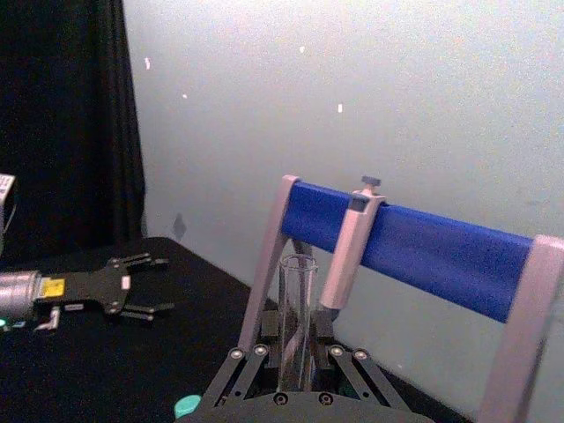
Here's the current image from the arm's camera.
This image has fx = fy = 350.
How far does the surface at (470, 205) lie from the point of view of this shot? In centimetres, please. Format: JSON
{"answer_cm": 38.8}

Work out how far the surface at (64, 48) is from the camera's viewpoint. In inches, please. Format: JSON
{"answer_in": 33.3}

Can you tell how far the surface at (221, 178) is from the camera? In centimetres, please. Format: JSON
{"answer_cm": 73.5}

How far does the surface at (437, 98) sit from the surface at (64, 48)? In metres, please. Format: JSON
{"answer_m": 0.885}

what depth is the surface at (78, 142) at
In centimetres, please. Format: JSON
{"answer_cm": 91.5}

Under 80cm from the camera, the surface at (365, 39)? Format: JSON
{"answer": true}

